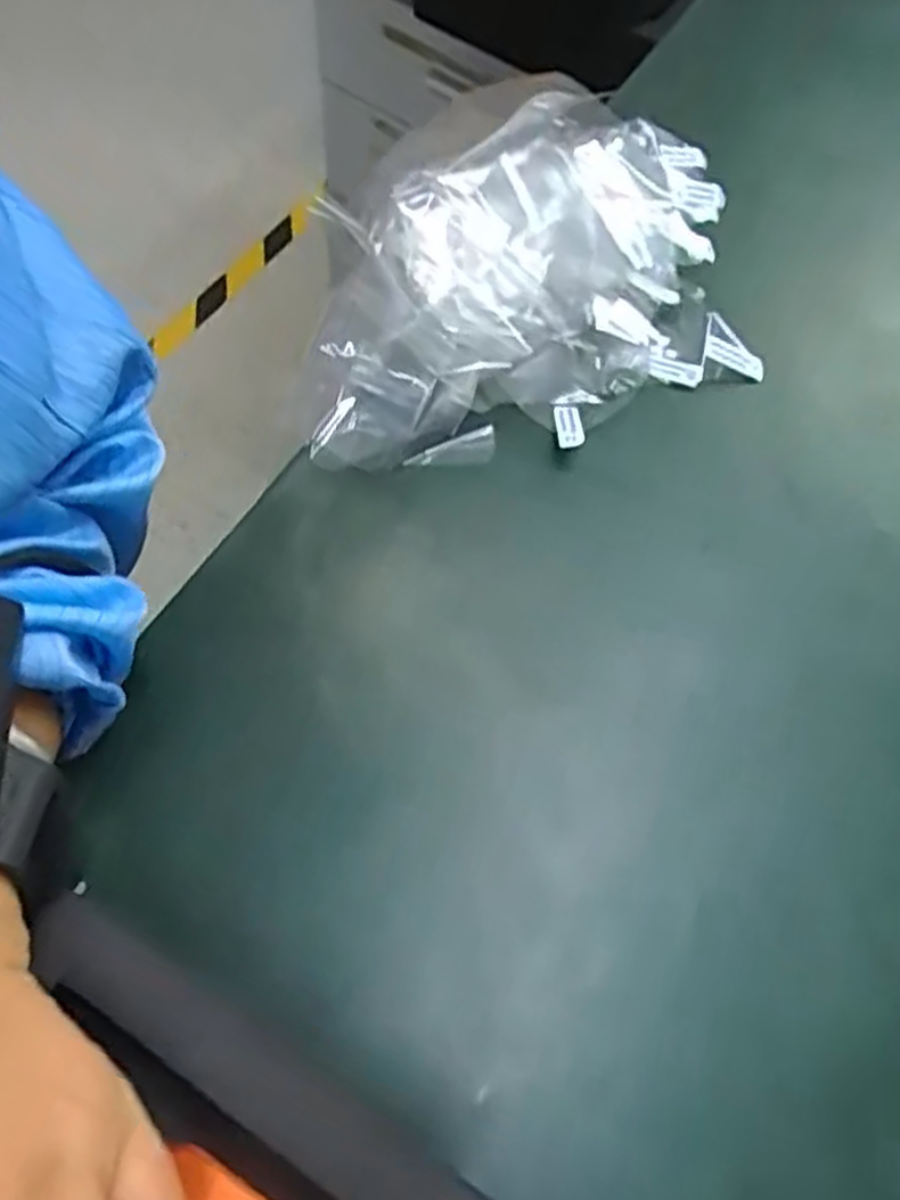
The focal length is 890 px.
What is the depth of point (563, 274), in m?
0.351
